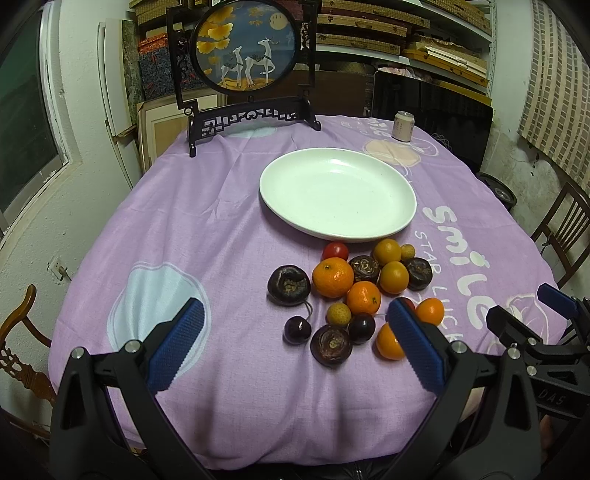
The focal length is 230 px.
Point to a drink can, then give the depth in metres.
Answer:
(402, 126), 0.577 metres

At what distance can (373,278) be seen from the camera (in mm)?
244

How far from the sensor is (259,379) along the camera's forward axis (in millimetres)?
174

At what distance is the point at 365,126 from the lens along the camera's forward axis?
0.68m

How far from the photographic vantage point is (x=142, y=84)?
3.403 feet

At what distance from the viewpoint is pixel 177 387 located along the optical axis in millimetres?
157

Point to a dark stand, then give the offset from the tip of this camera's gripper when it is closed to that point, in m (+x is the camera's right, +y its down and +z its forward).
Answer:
[247, 66], offset (-0.127, -0.481, 0.343)

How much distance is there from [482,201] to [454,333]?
36.4cm

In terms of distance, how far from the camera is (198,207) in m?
0.35

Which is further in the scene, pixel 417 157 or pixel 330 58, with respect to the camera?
pixel 330 58

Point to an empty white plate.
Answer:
(337, 194)

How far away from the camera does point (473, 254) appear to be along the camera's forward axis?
0.923 feet

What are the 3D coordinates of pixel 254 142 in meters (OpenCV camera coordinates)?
(-0.109, -0.244, 0.561)

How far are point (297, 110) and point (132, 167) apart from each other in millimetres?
1271

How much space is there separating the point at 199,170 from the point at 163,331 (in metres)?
0.45

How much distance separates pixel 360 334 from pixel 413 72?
62.98 inches

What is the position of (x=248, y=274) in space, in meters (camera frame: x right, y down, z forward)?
(-0.055, 0.048, 0.260)

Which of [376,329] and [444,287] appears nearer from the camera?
[376,329]

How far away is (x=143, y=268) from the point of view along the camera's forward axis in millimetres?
251

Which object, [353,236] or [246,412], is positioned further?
[353,236]
